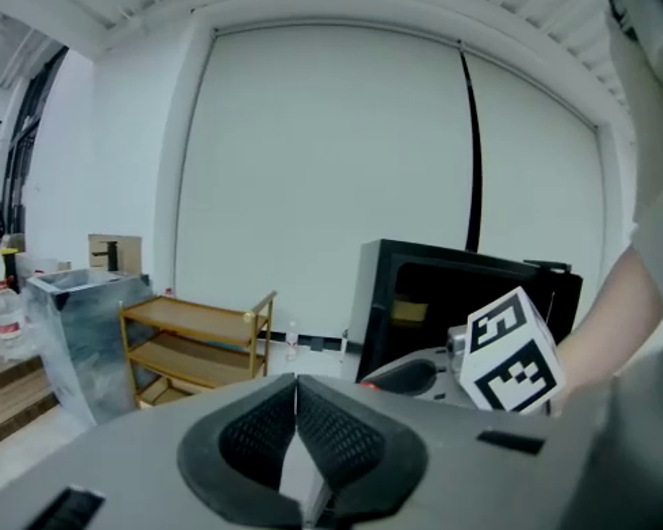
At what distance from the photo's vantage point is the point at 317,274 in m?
1.125

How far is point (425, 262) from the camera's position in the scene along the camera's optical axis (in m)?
0.335

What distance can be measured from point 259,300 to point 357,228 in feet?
2.243

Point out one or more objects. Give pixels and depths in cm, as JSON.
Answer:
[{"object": "wooden shelf", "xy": [193, 344], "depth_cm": 91.4}]

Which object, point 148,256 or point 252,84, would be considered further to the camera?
point 252,84

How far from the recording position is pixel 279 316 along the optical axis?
1.141m

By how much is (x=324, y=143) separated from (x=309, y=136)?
93mm

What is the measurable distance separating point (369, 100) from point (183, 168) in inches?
46.84

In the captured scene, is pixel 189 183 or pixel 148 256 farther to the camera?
pixel 189 183

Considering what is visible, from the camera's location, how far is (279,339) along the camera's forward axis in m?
1.234

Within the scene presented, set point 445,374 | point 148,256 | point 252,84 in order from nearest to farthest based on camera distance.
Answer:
point 445,374 < point 148,256 < point 252,84

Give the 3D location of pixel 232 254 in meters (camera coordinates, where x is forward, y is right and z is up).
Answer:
(1.084, -0.563, 0.067)

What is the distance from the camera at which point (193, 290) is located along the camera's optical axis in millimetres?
1092

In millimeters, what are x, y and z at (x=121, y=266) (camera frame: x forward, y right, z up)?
(836, -1229, 6)

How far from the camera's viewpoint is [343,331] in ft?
3.843

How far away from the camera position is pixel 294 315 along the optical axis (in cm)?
114.4

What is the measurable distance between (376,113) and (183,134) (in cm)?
116.7

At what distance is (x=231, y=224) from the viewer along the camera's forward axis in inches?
41.96
